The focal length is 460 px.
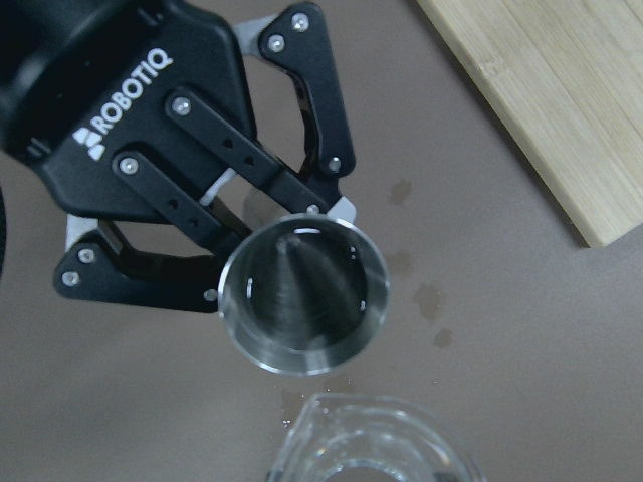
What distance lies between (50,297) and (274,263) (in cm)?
29.3

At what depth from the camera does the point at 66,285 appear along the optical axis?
0.458ft

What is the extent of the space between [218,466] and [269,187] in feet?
0.92

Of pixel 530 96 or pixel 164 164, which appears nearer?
pixel 164 164

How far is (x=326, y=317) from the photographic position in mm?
152

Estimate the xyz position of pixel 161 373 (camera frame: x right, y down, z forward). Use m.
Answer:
(-0.122, 0.101, 0.351)

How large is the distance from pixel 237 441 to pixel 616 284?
11.69 inches

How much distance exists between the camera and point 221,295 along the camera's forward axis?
0.415ft

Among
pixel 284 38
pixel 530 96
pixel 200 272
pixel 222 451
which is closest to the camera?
pixel 284 38

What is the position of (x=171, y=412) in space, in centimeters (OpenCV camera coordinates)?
(-11.4, 13.0, 34.9)

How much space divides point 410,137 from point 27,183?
11.75 inches

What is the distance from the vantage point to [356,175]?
34.6cm

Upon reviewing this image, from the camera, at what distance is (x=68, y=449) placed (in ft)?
1.16

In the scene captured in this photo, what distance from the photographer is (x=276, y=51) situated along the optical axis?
0.14m

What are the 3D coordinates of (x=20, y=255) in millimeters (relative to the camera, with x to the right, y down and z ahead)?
(-236, 12, 362)

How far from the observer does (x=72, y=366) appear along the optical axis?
14.00 inches

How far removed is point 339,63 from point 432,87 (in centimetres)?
7.2

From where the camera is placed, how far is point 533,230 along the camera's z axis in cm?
33.5

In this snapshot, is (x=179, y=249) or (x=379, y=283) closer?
(x=379, y=283)

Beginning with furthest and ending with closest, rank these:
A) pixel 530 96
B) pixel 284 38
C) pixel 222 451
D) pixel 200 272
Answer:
pixel 222 451 > pixel 530 96 > pixel 200 272 > pixel 284 38

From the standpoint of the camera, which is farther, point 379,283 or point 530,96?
point 530,96

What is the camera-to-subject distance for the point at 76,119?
128 millimetres

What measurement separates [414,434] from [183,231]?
0.858 ft
